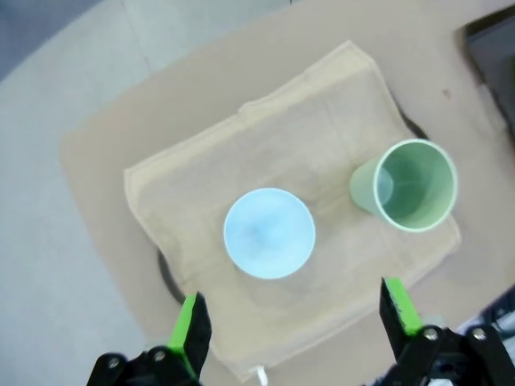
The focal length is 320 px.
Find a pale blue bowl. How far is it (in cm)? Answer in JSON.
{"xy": [269, 225], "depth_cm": 39.9}
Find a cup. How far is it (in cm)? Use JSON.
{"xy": [406, 186], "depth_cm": 37.7}
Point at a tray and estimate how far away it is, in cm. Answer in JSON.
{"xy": [500, 38], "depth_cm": 40.3}
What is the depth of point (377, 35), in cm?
43.1
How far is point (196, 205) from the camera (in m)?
0.434
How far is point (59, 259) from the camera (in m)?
1.179
